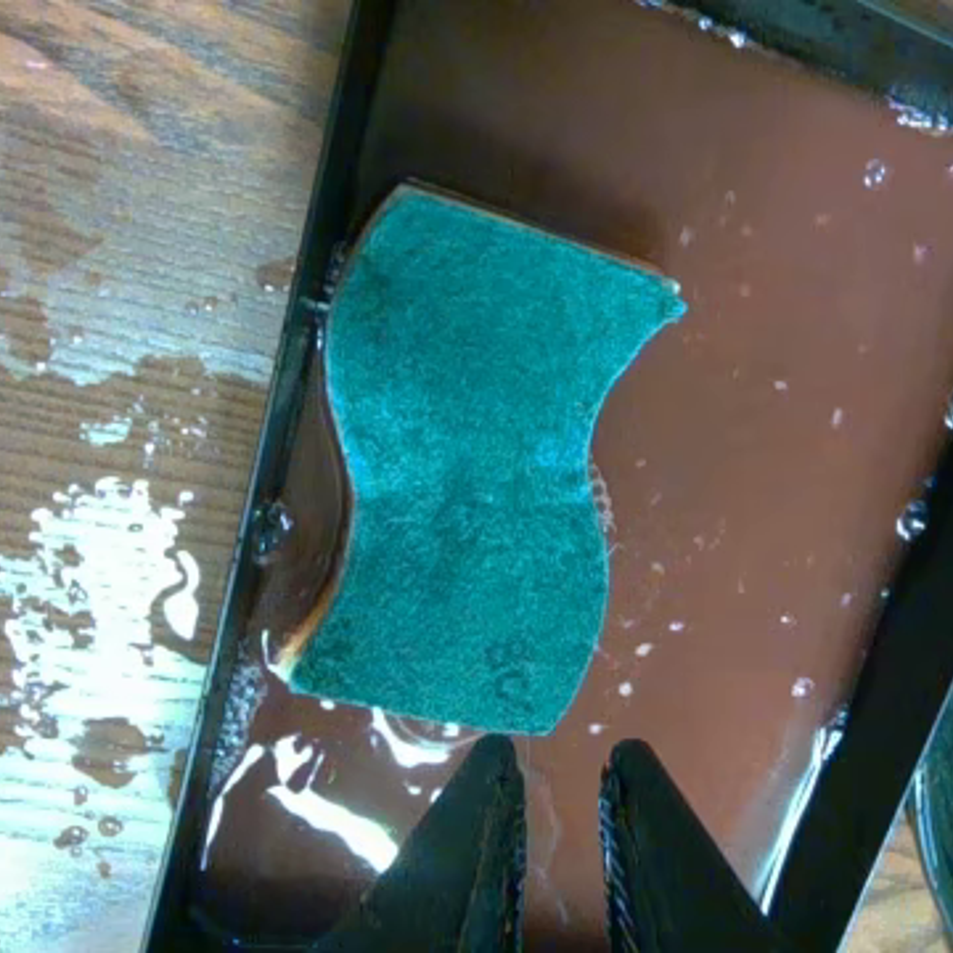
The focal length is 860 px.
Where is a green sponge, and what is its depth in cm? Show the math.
Pixel: (493, 321)
Edges: (404, 714), (527, 229)
Span in the image = sqrt((527 - 404)^2 + (714 - 229)^2) = 500 px
Physical span: about 11.4 cm
Depth = focal length * physical span / span in the image = 860 * 11.4 / 500 = 19.6 cm
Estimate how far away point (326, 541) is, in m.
0.21
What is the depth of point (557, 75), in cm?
19.5
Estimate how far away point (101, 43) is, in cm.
17.6
